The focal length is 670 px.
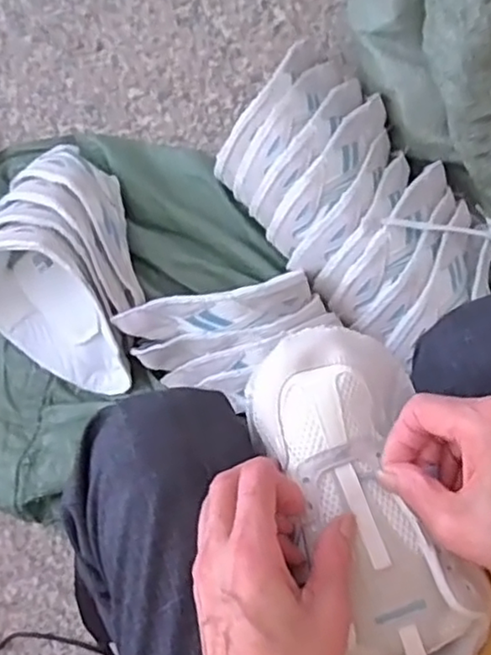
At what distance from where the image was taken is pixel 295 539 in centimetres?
37.8

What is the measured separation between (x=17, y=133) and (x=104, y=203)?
9.06 inches

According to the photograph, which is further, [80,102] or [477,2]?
[80,102]

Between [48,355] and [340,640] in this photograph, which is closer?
[340,640]

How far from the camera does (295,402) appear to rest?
38.4 centimetres

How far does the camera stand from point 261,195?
0.798 metres

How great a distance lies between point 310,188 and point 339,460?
440 mm

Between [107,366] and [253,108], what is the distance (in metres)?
0.345

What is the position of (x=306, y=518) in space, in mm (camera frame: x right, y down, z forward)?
(35, 110, 375)

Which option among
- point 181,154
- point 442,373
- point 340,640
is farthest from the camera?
point 181,154

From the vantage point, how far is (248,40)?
97.0cm

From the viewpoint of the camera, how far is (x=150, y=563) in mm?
371

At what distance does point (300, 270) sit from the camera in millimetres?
767

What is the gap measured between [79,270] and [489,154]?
474 millimetres

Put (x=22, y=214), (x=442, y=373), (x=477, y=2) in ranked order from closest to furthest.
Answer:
(x=442, y=373) < (x=477, y=2) < (x=22, y=214)

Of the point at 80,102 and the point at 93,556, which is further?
the point at 80,102

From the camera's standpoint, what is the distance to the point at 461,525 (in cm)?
31.1

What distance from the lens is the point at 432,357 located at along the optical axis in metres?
0.425

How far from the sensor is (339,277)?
0.757 meters

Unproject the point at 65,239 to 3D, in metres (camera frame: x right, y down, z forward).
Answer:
(-0.195, -0.093, 0.766)

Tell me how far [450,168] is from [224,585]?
2.068ft

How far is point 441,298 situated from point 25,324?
1.613 ft

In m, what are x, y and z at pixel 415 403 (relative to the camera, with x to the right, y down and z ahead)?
(0.090, 0.041, 0.350)
